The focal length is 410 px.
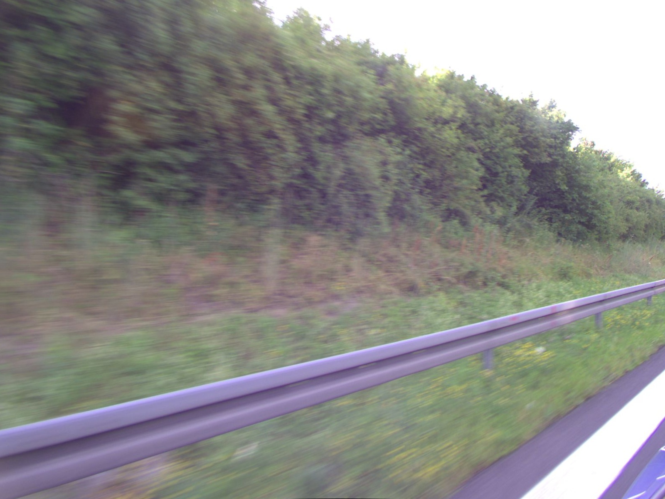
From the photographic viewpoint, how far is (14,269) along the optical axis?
4.72m

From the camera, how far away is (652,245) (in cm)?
3057

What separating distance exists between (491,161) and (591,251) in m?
7.11

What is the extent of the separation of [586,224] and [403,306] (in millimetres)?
15544

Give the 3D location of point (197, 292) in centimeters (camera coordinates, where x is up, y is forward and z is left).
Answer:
(-58, 588, 190)

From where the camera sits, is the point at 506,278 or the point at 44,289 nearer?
the point at 44,289

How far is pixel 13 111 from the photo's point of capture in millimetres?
5773

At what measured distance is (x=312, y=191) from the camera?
8767mm

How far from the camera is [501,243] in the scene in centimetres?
1325

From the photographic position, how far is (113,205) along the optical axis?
653 centimetres

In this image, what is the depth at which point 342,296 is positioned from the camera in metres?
7.05

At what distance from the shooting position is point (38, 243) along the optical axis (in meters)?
5.45

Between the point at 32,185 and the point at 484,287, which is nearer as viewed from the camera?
the point at 32,185

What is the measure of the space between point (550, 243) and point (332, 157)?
11.2 metres

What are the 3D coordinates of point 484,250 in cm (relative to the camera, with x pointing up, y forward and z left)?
(-2, 1134, -422)

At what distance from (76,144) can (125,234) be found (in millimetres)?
2042

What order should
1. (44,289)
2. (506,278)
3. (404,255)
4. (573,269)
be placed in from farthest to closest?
(573,269) → (506,278) → (404,255) → (44,289)

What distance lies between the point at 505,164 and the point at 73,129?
13.0m

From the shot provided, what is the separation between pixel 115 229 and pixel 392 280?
4925mm

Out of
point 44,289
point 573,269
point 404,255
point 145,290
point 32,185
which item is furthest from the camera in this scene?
point 573,269

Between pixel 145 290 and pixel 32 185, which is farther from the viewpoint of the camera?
pixel 32 185

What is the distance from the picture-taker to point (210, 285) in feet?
19.9

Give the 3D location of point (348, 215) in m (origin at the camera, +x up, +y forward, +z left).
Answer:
(0.77, 9.61, -0.38)
